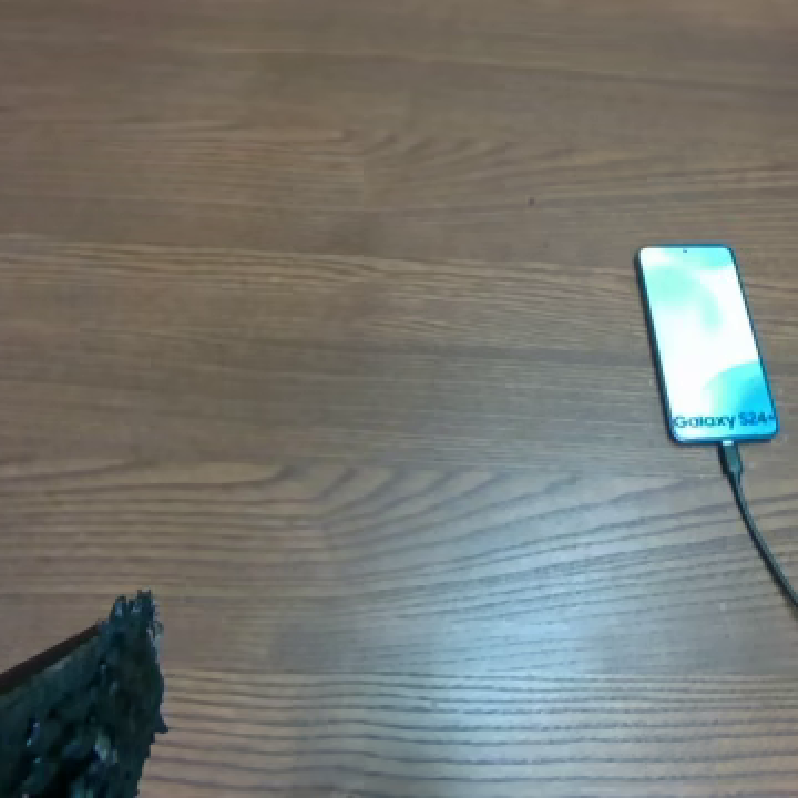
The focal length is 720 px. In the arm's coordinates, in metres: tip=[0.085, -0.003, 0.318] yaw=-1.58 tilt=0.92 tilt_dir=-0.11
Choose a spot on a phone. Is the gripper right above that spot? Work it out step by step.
Phone: pixel (719, 408)
Spot straight below the gripper: (423, 728)
Offset right in the picture: about 0.186 m
Offset up in the picture: about 0.199 m
Picture right, in the arm's axes = (cos(yaw), sin(yaw)) = (cos(-1.58), sin(-1.58)) = (-0.009, -1.000)
Picture up, in the arm's axes = (-sin(yaw), cos(yaw)) = (1.000, -0.009)
Move = offset right * picture right + offset up * picture up = 0.186 * (-0.009, -1.000) + 0.199 * (1.000, -0.009) = (0.197, -0.188) m
New position = tip + move = (0.085, -0.003) + (0.197, -0.188) = (0.282, -0.191) m
Length of the move = sqrt(0.197^2 + (-0.188)^2) = 0.272 m
Lined up (within 0.02 m)? 0.272 >= 0.02, so no
